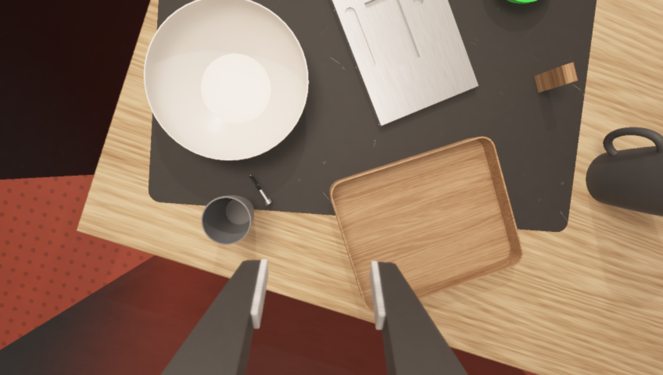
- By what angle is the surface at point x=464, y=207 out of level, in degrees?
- 0 degrees
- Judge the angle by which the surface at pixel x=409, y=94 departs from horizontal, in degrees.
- 0 degrees
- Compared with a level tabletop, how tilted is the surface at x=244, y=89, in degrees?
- 0 degrees
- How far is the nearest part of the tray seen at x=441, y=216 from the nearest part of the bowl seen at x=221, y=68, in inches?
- 3 in
